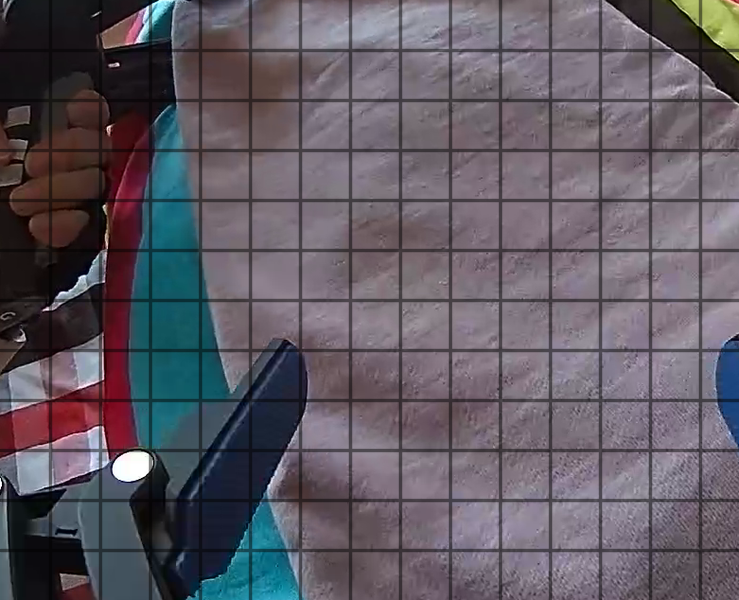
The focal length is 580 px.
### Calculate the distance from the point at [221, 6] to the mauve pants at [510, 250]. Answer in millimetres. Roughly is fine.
~205mm.

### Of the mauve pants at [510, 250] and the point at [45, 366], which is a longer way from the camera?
The point at [45, 366].

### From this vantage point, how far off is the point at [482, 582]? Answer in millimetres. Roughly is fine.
~127mm.

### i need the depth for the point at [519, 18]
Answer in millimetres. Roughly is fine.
~214mm.

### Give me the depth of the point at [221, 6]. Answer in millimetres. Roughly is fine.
~272mm.

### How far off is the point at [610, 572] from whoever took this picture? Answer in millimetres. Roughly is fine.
~115mm.

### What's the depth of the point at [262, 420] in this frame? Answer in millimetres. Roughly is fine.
~102mm.

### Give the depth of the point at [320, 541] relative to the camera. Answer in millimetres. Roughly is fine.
~147mm.

